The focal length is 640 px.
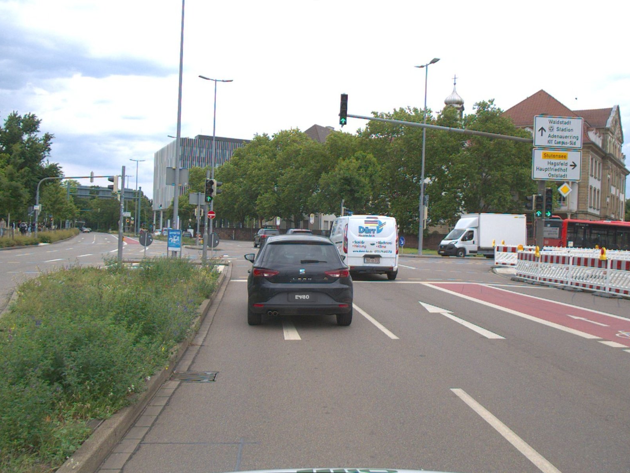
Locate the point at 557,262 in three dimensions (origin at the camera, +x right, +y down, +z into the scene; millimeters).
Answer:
(8100, 817, 21269)

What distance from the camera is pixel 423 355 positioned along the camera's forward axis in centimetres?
836

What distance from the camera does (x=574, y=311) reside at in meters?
13.1

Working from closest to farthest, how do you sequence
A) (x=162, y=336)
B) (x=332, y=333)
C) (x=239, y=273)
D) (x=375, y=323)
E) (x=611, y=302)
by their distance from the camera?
1. (x=162, y=336)
2. (x=332, y=333)
3. (x=375, y=323)
4. (x=611, y=302)
5. (x=239, y=273)

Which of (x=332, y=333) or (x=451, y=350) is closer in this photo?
(x=451, y=350)

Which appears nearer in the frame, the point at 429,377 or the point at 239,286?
the point at 429,377

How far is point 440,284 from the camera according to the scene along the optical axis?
19272 mm

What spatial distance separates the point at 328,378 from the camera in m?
6.95

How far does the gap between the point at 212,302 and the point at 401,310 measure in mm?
3889

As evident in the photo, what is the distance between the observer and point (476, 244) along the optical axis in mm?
45600

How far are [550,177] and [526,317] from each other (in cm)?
1333

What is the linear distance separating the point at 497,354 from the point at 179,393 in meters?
4.32

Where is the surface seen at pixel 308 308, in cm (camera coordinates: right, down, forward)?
(-10, 101, 941)

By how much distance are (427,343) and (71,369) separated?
18.1 feet

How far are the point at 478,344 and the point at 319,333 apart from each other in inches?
94.7

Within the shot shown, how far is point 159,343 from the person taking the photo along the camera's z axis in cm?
636

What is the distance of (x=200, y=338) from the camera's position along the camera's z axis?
9310 millimetres

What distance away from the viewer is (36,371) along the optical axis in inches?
195

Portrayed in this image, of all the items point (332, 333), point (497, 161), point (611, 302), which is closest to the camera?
point (332, 333)

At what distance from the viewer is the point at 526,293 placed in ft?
57.5

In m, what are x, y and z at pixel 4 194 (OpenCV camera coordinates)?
(-21.20, -2.70, 43.39)

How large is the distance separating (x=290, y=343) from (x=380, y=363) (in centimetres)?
172

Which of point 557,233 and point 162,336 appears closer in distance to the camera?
point 162,336
